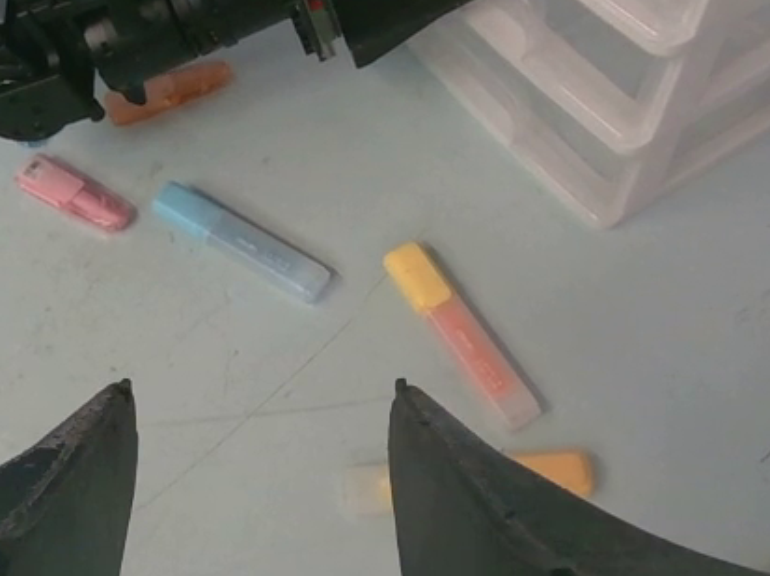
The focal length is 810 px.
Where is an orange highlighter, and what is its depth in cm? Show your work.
Location: (429, 293)
Edges: (396, 250), (529, 423)
Span in the image = √((529 - 396)² + (423 - 250)²) = 218 px
True span ≈ 11.4 cm
Distance from the camera = focal length × true span / span in the image = 810 × 11.4 / 218 = 42.4 cm
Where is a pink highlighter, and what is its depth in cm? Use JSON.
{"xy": [45, 179], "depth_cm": 50.6}
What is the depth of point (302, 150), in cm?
50.2
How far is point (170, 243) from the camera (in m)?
0.484
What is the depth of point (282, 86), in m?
0.529
